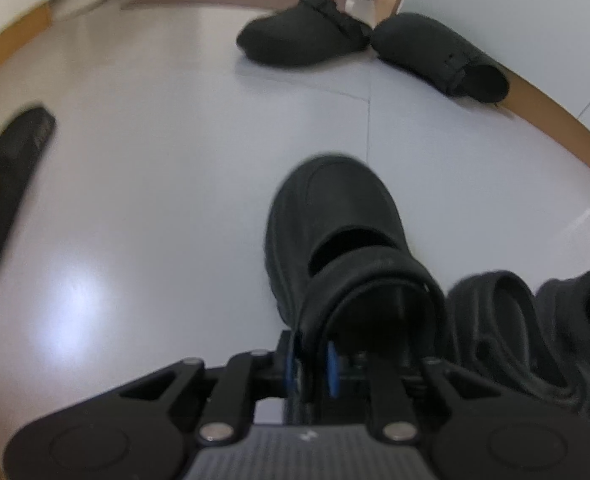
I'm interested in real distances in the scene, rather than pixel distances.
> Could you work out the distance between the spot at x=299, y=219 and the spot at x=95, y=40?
Just about 63.0 cm.
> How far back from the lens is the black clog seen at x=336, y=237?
The black clog seen at x=336, y=237 sits about 17.7 cm away.
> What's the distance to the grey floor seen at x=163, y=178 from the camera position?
It's roughly 28.6 cm from the lens.
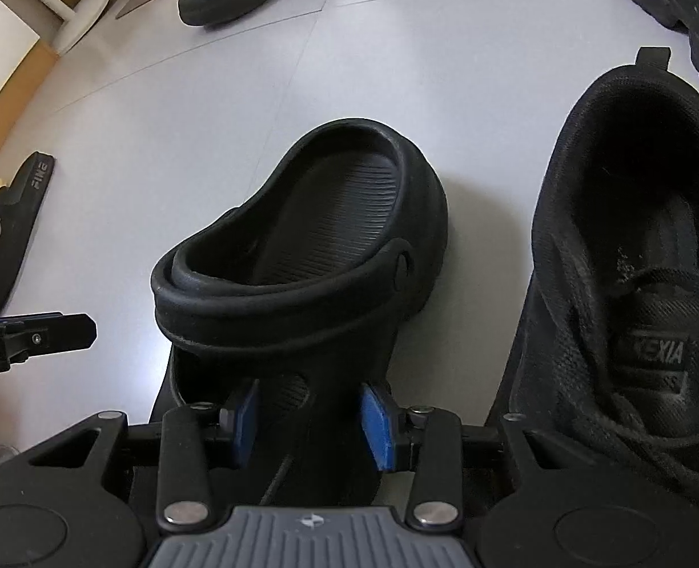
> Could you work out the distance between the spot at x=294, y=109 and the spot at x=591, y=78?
Just about 24.1 cm.
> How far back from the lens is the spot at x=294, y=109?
The spot at x=294, y=109 sits about 33.4 cm away.
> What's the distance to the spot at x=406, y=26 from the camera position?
It's roughly 33.4 cm from the lens.
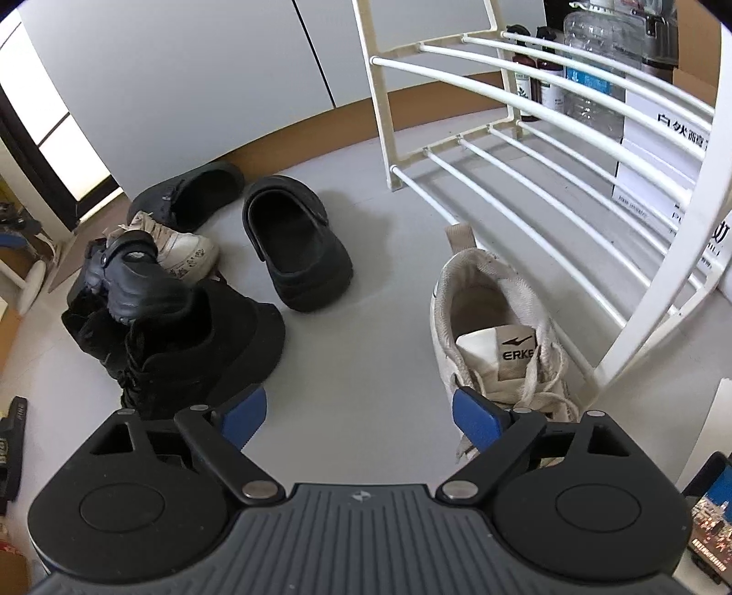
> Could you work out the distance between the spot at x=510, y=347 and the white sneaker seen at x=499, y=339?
Just about 0.9 cm.
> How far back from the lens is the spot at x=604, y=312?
The spot at x=604, y=312 sits about 28.9 cm away.
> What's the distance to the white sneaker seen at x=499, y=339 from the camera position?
It's roughly 20.1 cm from the lens.
